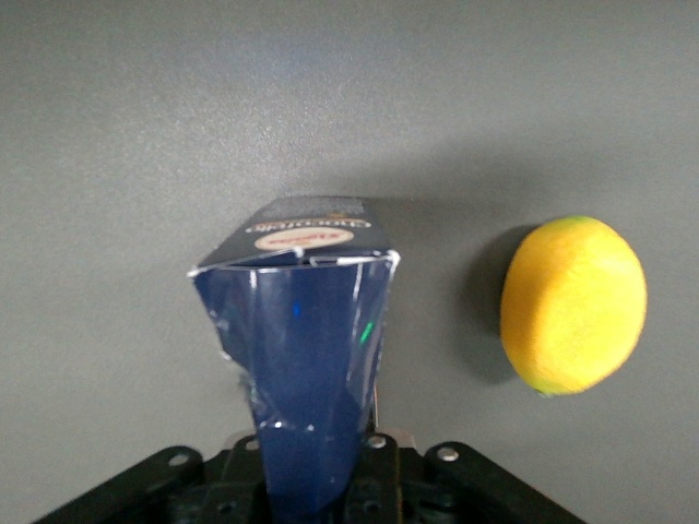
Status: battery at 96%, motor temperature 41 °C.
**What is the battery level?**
The battery level is 96%.

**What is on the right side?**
A yellow lemon

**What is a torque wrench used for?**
A torque wrench is used to tighten bolts to a set torque.

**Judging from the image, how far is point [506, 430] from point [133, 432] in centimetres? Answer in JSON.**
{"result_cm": 20.9}

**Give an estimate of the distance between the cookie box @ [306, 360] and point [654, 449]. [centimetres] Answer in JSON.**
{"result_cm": 27.0}

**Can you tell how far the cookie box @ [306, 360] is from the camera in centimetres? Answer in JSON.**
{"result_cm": 8.5}

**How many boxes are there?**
One

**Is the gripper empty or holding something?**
Holding something

